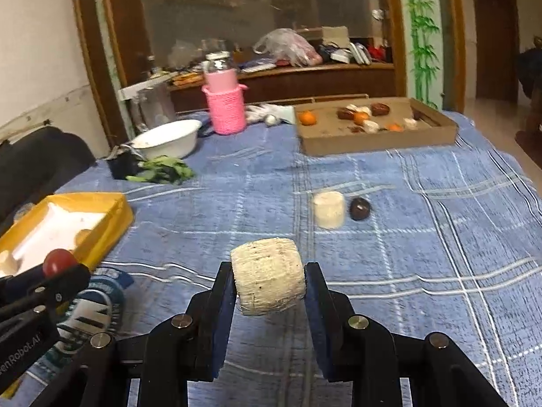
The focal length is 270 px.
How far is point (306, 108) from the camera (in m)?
0.59
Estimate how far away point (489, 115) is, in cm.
256.3
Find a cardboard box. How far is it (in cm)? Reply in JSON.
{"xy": [380, 141], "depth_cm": 41.4}
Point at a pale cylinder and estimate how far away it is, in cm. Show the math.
Location: (269, 277)
Endpoints: (262, 239), (276, 312)
Span in pixels = sqrt((276 - 262)**2 + (312 - 239)**2) = 74 px
Real span ~ 3.3 cm
Depth = focal length * real span / span in pixels = 270 * 3.3 / 74 = 12.0 cm
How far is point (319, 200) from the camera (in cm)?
28.8
